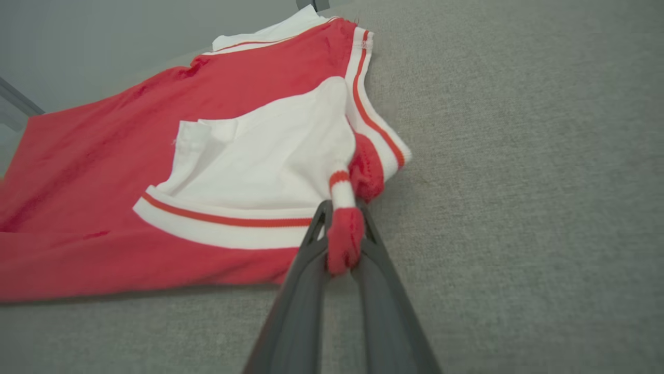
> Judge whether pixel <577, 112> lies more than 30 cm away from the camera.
no
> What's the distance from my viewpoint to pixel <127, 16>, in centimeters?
61.3 cm
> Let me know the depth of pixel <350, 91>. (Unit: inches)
6.6 in
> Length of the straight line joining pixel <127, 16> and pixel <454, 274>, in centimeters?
88.4 cm
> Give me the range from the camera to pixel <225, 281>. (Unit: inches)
4.9 in
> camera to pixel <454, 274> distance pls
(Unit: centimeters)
10.5 cm
